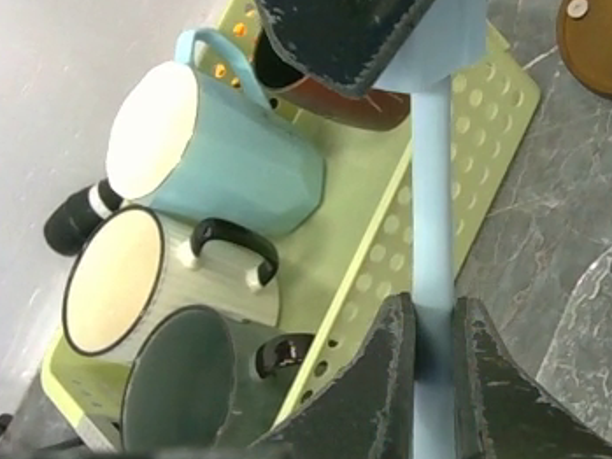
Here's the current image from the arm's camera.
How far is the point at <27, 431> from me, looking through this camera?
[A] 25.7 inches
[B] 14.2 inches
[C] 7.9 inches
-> [A]
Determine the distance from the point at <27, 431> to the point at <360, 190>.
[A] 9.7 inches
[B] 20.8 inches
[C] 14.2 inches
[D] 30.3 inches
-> [C]
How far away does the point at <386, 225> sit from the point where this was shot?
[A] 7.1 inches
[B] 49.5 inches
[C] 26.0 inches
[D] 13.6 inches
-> [D]
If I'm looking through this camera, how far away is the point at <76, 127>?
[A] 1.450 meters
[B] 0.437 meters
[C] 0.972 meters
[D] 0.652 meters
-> [D]
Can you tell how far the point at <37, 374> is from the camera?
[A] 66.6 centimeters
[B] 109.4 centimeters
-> [A]
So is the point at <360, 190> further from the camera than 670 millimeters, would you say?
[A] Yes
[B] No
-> [B]
